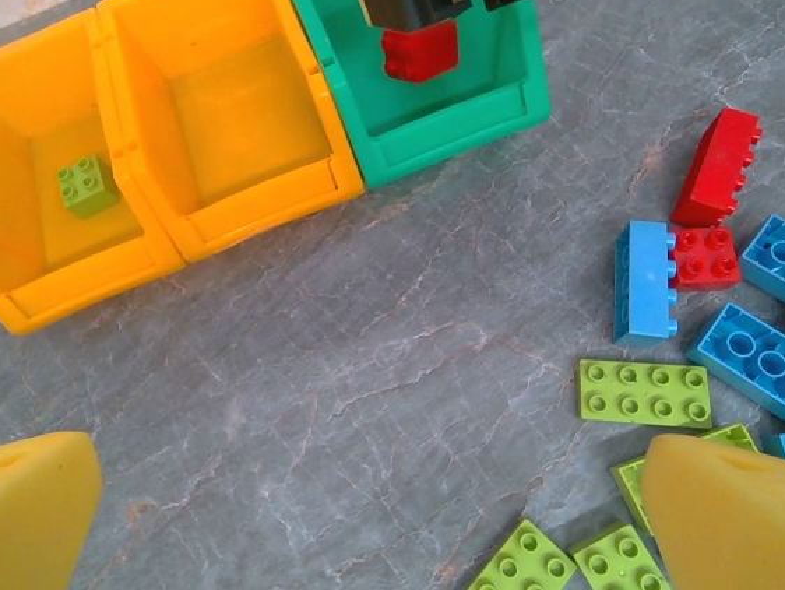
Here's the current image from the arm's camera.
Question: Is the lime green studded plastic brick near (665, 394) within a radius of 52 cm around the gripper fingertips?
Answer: yes

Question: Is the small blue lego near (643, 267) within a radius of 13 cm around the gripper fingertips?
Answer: no

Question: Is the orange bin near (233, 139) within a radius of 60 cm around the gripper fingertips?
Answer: yes

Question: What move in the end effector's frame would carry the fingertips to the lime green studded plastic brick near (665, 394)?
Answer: right by 15.6 cm, down by 11.9 cm and forward by 15.9 cm

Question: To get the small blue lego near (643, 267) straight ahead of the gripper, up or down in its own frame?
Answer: down

